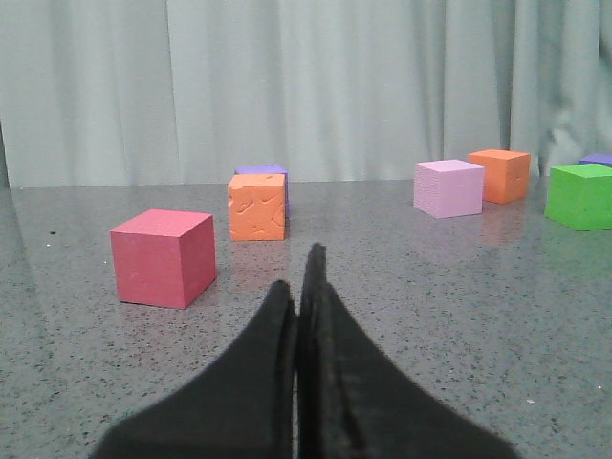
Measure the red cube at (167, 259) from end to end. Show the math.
True size ~ 8.0 cm
Edges: (114, 259), (214, 259)
Apparent size = 214 - 114 = 100 px
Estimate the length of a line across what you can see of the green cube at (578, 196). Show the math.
True size ~ 7.4 cm
Edges: (578, 165), (578, 229)
Apparent size = 229 - 165 = 64 px
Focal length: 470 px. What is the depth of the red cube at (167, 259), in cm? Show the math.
Depth = focal length * true size / apparent size = 470 * 8.0 / 100 = 37.6 cm
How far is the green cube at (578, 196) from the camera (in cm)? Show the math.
Depth = focal length * true size / apparent size = 470 * 7.4 / 64 = 54.3 cm
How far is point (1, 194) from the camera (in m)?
0.76
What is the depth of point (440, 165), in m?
0.59
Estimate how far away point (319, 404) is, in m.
0.08
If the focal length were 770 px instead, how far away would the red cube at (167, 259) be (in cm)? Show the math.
Depth = focal length * true size / apparent size = 770 * 8.0 / 100 = 61.6 cm
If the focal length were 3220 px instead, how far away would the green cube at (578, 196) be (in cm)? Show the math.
Depth = focal length * true size / apparent size = 3220 * 7.4 / 64 = 372.3 cm
